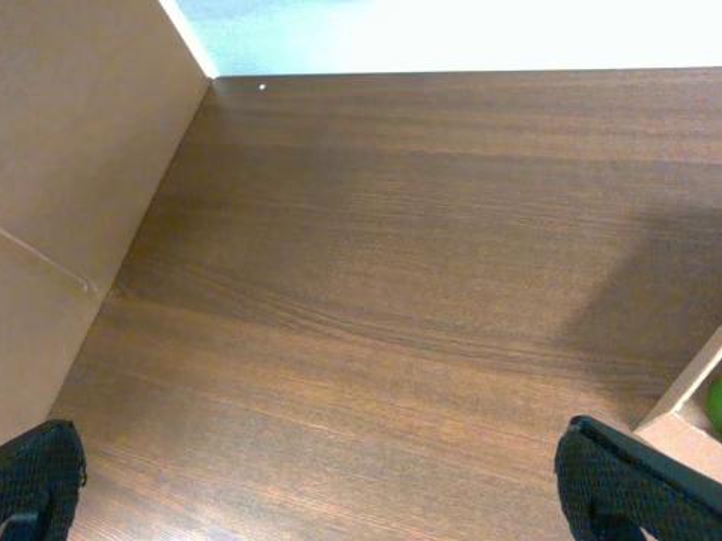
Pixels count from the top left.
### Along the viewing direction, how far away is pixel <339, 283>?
59.5 cm

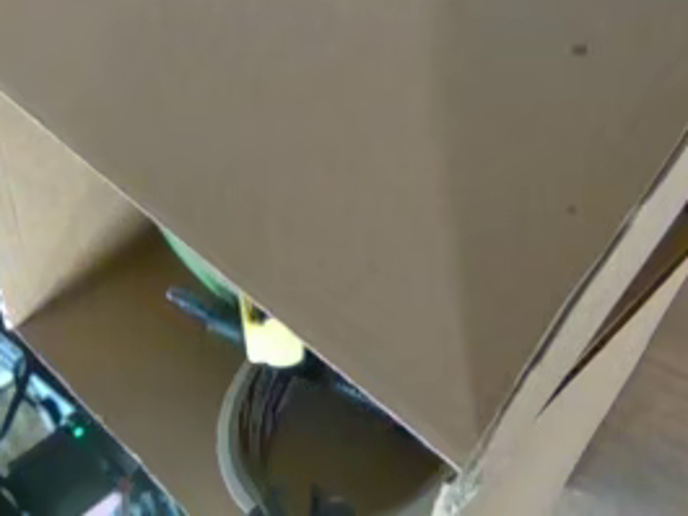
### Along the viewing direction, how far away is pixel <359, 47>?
15.1 cm

